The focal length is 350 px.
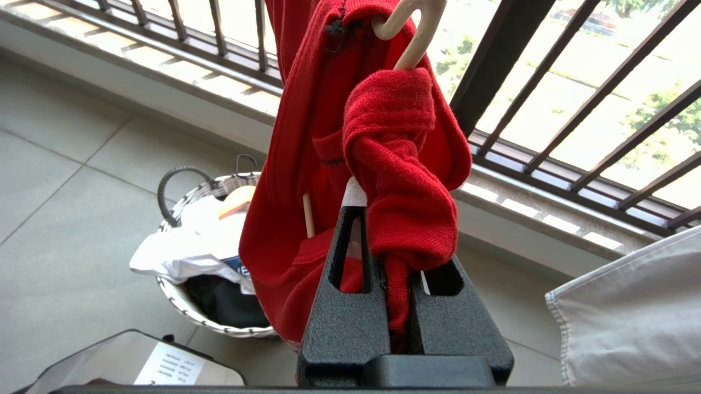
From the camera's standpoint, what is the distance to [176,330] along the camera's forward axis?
2.924ft

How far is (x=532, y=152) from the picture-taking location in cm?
90.7

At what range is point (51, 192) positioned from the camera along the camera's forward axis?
1.054 m

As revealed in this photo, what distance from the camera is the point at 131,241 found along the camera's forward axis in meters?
1.003

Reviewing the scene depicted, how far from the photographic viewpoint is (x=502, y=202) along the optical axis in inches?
37.22

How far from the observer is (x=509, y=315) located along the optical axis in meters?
1.009

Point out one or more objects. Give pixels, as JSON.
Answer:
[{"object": "off-white hanger", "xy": [426, 32]}, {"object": "garment", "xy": [400, 180]}]

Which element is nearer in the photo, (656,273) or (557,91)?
(656,273)

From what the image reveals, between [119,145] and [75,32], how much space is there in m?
0.343

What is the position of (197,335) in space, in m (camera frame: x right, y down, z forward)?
(-0.391, 0.344, 0.880)

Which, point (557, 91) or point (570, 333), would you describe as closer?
point (570, 333)

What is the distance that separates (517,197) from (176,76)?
39.01 inches

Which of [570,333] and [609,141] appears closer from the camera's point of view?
[570,333]

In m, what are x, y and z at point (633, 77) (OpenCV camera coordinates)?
(0.558, -0.240, 0.704)

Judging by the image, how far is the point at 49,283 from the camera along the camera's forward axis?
36.12 inches

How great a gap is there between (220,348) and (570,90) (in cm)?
102.2

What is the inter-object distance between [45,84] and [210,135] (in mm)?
685

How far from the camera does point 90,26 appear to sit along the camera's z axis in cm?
104.1
